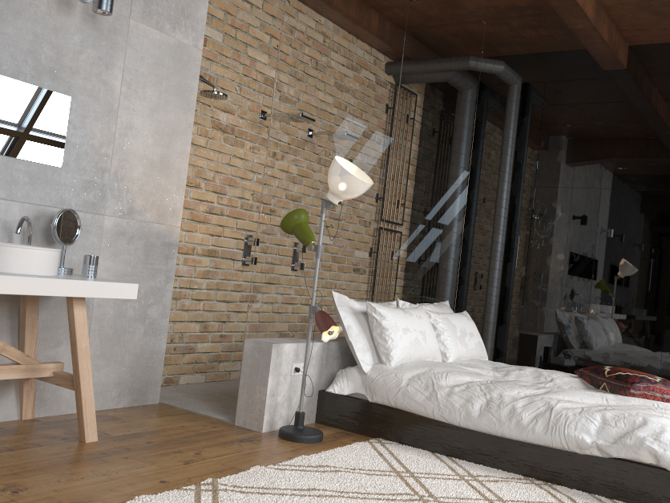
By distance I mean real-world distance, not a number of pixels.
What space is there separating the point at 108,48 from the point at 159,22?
41 cm

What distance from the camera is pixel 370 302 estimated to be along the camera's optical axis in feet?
15.4

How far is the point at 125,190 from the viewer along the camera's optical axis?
4105 millimetres

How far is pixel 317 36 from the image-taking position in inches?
175

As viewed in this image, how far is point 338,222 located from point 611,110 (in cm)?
340

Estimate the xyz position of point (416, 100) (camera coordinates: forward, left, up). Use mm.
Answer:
(5543, -638, 1180)

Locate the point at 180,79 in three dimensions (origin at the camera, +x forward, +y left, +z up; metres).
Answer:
(4.38, 0.95, 1.06)

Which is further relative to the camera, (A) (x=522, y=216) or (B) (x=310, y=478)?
(A) (x=522, y=216)

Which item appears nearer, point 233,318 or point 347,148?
point 347,148

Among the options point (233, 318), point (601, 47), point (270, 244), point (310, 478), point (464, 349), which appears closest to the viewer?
point (310, 478)

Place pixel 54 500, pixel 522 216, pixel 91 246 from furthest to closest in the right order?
1. pixel 522 216
2. pixel 91 246
3. pixel 54 500

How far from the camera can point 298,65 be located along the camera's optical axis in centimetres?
431

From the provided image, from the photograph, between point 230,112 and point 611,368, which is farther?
point 230,112

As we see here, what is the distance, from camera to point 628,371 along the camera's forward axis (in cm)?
442

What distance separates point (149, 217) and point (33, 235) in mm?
757

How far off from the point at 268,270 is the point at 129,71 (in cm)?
139

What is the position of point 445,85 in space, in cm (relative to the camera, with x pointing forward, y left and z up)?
(593, -92, 139)

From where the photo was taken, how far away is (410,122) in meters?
5.50

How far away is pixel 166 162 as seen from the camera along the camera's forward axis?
14.2 ft

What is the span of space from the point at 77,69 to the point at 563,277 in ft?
15.8

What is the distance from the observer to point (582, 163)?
6788 mm

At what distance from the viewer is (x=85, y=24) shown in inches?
150

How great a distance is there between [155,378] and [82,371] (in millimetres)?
1055
